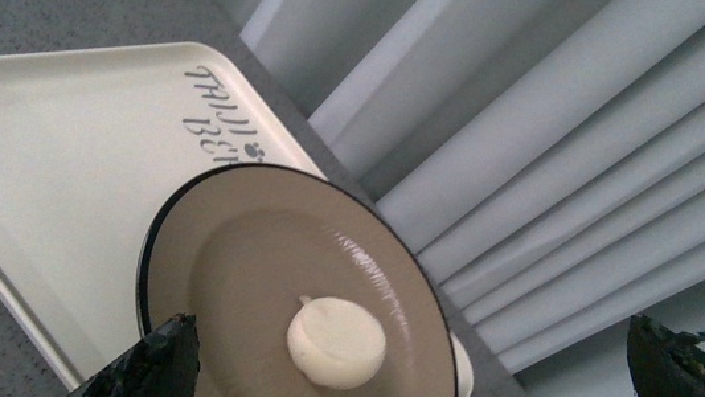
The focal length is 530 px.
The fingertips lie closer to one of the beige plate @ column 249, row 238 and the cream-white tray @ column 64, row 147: the beige plate.
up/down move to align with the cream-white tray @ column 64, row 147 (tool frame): 6.0 cm down.
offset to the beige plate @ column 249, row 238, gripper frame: 7.9 cm left / 11.3 cm down / 20.7 cm forward.
